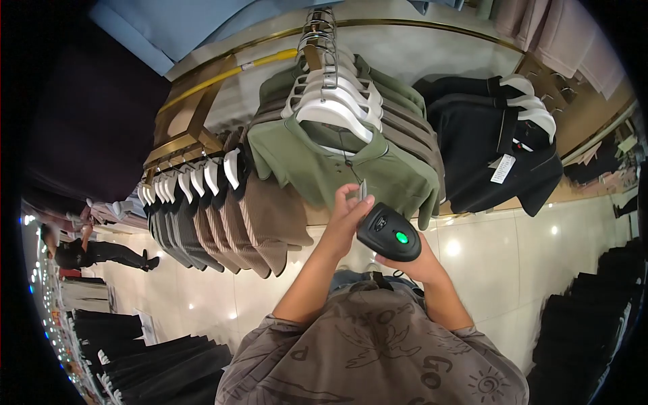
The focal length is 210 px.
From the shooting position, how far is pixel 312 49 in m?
0.18

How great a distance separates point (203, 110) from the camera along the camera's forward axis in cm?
32.8

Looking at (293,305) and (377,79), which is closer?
(293,305)

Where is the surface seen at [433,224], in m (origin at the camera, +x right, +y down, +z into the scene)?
(0.694, 0.109, 1.426)

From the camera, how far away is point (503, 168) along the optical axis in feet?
1.43

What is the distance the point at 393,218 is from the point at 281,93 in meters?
0.40

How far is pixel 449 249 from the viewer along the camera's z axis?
4.663ft

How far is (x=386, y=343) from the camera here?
25.4cm

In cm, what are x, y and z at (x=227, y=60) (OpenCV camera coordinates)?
(-30.5, -40.5, 39.1)

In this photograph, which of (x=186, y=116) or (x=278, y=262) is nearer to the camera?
(x=186, y=116)

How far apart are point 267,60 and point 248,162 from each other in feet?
1.07

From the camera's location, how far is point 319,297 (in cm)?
35.8

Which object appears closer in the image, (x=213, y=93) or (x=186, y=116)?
(x=186, y=116)

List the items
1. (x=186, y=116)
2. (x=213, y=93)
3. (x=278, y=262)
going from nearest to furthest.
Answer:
(x=186, y=116) < (x=213, y=93) < (x=278, y=262)

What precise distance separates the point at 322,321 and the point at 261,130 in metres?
0.40

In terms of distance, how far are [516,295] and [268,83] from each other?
2.25m

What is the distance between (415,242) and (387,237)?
0.133 ft

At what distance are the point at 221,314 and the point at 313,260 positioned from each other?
1.80m

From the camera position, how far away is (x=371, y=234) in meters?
0.27

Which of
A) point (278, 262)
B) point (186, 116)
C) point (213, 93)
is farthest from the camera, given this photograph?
point (278, 262)

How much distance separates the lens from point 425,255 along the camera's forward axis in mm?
297

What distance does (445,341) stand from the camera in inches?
8.88

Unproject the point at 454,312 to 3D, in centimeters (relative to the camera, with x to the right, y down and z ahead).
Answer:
(21.2, 19.2, 30.6)
